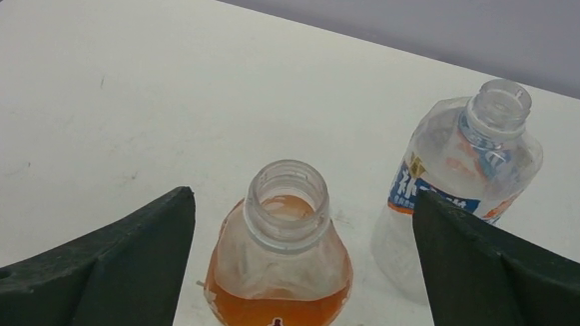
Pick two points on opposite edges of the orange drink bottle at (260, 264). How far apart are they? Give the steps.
True span ≈ 6.0 cm
Opposite edges: (217, 236), (338, 315)
Apparent span = sqrt((338 - 217)^2 + (315 - 236)^2) = 145 px
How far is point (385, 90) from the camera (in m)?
0.497
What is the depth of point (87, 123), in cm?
42.8
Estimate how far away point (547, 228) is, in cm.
40.0
